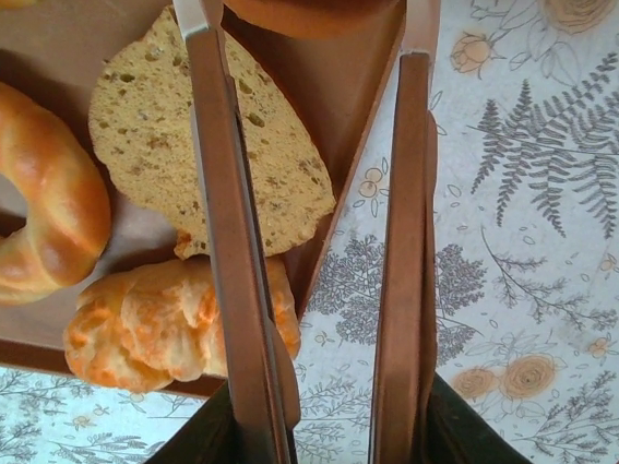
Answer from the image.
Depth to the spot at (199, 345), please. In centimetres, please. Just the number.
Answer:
20.5
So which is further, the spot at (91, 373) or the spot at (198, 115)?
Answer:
spot at (91, 373)
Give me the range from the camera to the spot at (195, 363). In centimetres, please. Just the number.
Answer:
20.3
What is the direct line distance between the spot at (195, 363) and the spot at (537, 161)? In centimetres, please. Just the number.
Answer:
20.6
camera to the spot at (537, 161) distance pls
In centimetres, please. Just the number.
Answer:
22.6
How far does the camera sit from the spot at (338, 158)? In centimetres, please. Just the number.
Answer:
21.2
